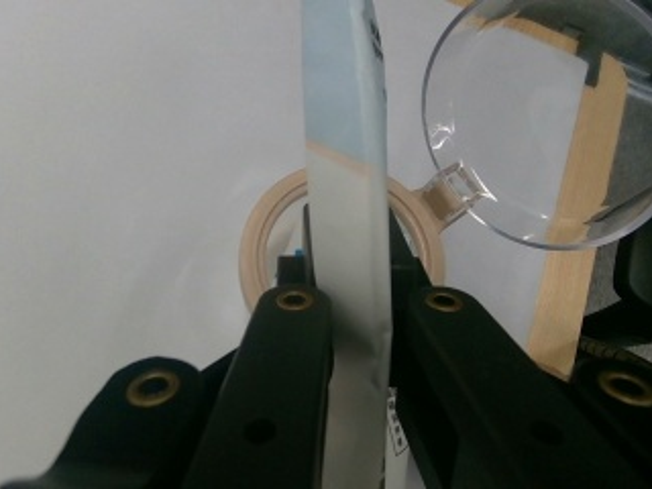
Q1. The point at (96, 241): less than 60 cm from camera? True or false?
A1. true

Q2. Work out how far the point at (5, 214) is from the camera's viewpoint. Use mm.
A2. around 242 mm

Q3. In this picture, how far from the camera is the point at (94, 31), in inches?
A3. around 11.0 in

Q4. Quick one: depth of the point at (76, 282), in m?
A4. around 0.239 m

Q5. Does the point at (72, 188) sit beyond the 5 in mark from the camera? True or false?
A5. true

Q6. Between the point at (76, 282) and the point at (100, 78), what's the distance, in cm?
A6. around 12.9 cm

